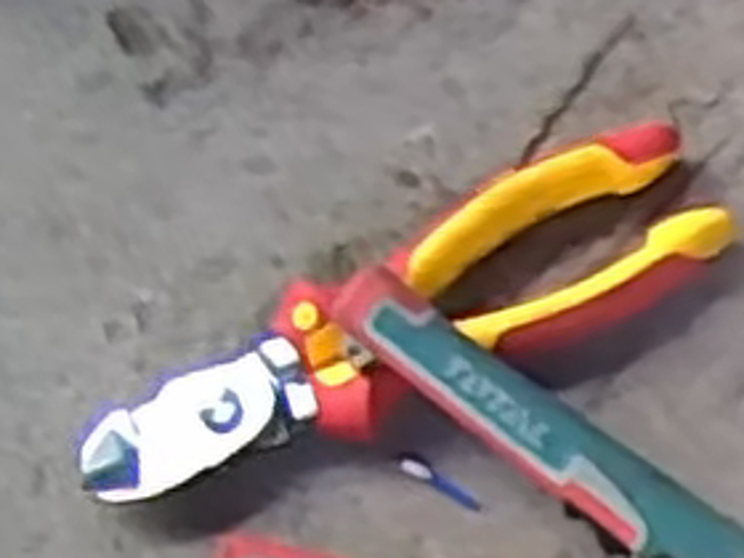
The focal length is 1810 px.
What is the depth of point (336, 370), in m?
0.529
